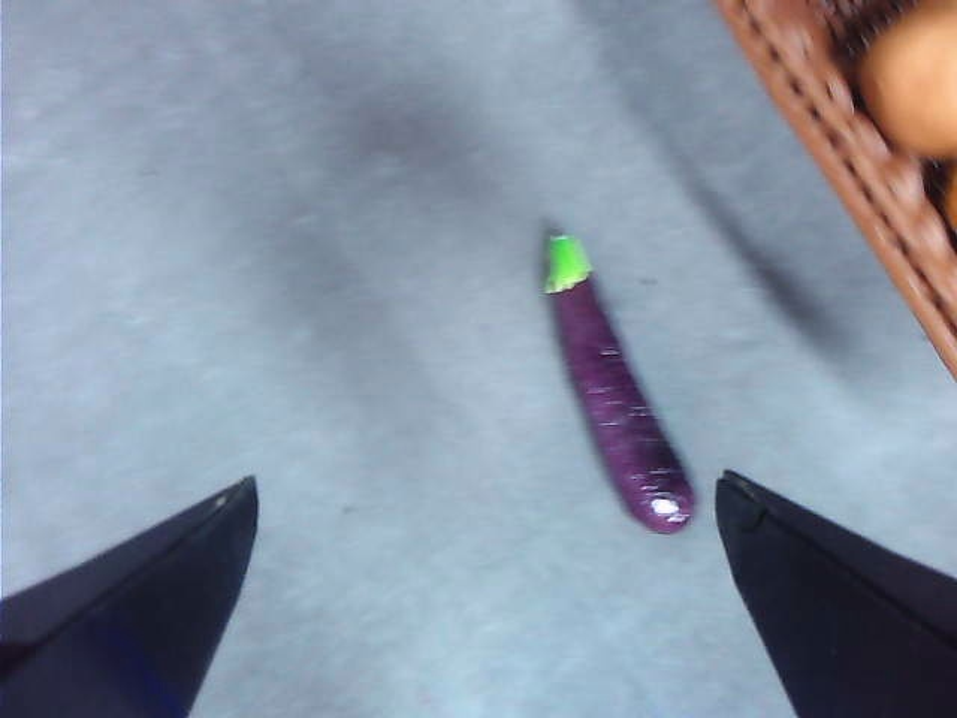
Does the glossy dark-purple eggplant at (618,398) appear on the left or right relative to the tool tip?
right
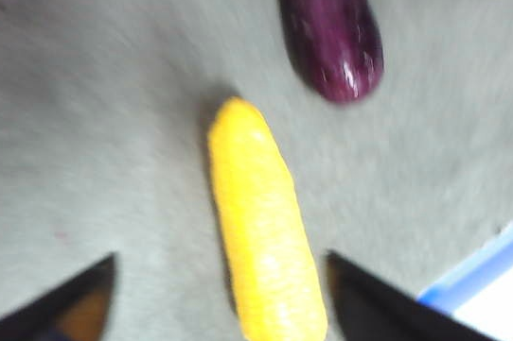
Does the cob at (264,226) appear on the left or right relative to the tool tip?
right
